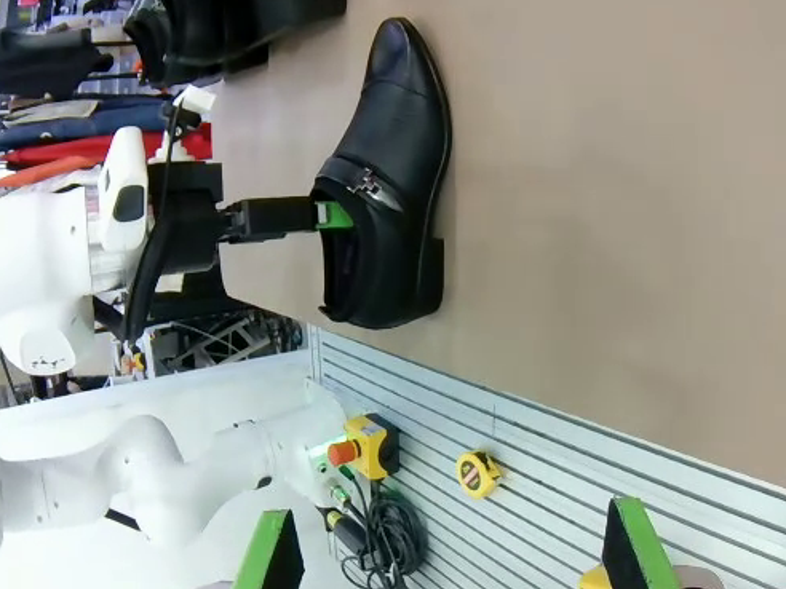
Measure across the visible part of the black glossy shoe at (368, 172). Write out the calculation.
Actual size: about 10.2 cm
Opposite edges: (321, 170), (442, 177)
Apparent size = sqrt((442 - 321)^2 + (177 - 170)^2) = 121 px
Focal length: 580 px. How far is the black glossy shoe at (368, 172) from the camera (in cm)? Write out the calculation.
Depth = focal length * actual size / apparent size = 580 * 10.2 / 121 = 48.9 cm
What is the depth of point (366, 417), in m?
0.93
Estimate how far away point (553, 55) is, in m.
0.36
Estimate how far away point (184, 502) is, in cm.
79.2
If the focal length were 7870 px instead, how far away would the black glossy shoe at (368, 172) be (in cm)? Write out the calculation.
Depth = focal length * actual size / apparent size = 7870 * 10.2 / 121 = 663.4 cm
